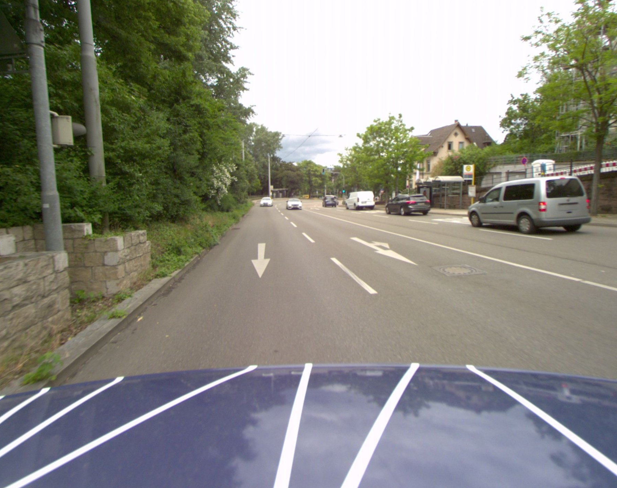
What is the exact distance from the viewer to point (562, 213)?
8.94 meters

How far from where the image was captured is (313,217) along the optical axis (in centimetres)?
2493

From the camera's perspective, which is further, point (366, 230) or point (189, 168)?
point (366, 230)

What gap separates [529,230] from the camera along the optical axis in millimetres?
10064

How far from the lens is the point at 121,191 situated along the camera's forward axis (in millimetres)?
6903

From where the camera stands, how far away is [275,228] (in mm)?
17458

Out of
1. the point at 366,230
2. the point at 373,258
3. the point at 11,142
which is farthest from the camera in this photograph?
the point at 366,230

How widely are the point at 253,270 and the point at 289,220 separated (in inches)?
577

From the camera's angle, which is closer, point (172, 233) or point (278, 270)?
point (278, 270)

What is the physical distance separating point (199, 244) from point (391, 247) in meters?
6.07

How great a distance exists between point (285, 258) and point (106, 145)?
5.24 metres

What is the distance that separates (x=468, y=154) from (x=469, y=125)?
25.4 meters

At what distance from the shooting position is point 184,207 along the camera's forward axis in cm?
1110

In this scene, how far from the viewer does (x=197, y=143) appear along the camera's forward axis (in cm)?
1219

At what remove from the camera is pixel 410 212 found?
20.4 meters

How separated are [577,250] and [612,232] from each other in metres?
3.95

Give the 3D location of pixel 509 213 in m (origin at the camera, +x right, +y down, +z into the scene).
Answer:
(6.92, -1.07, 10.75)

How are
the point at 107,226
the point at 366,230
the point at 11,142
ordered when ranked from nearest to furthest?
the point at 11,142 → the point at 107,226 → the point at 366,230

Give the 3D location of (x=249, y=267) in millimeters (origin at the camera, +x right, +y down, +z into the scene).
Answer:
(-1475, 573, 8076)

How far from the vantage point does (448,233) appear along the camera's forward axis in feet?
41.4

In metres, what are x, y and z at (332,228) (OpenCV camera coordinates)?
(1.24, -0.84, 16.46)

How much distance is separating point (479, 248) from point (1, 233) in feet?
34.5
